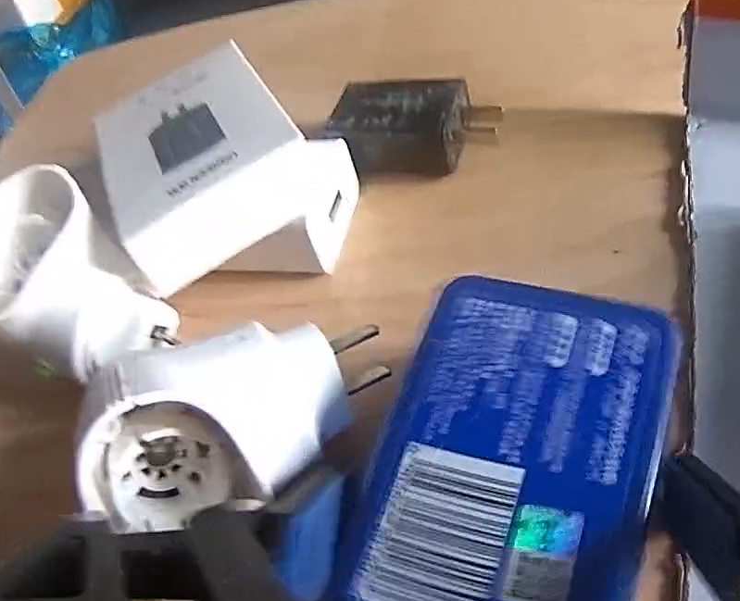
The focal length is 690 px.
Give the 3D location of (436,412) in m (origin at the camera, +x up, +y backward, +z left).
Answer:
(-0.023, -0.138, -0.013)

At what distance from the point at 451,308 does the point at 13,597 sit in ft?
0.352

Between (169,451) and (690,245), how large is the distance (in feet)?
0.498

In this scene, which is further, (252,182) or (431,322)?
(252,182)

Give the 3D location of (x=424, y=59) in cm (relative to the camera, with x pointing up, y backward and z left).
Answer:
(10.1, -27.8, -2.0)

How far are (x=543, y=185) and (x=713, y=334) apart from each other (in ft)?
0.253

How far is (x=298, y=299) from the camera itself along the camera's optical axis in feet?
0.697

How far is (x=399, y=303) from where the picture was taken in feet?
0.662

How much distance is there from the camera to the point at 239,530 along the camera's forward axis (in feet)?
0.291

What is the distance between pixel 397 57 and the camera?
0.932 ft

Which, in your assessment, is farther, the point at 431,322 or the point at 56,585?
the point at 431,322

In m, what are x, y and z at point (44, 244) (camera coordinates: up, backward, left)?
(0.017, -0.197, 0.102)

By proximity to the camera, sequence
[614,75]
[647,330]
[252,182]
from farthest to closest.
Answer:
1. [614,75]
2. [252,182]
3. [647,330]

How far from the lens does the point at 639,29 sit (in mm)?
261

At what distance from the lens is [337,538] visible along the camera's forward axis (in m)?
0.128

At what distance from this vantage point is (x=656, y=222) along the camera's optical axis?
0.643ft

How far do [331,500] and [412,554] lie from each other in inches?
0.72

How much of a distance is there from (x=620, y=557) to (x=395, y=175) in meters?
0.157

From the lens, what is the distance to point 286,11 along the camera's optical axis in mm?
338

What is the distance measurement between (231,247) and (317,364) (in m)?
0.055

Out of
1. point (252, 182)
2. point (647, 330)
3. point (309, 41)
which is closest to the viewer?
point (647, 330)

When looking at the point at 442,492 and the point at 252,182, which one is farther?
the point at 252,182

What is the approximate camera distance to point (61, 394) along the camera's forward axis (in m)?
0.215
